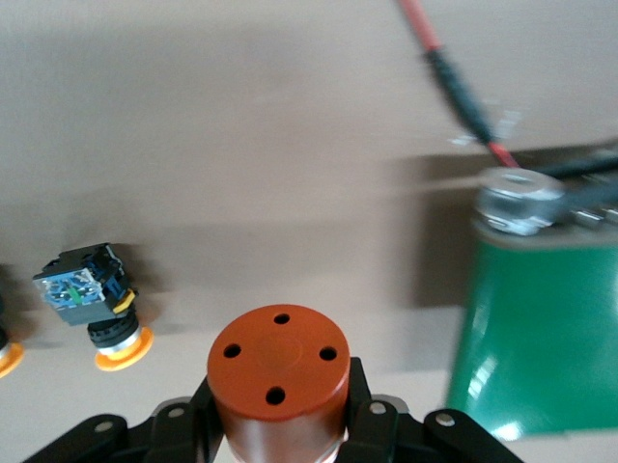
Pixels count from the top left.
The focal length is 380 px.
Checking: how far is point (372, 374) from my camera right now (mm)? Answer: ~310 millimeters
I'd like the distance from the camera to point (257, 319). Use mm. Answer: ~135 millimeters
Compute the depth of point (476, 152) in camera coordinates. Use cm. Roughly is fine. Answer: ~21 centimeters
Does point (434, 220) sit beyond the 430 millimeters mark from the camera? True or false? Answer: false
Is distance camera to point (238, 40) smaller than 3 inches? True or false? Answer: false
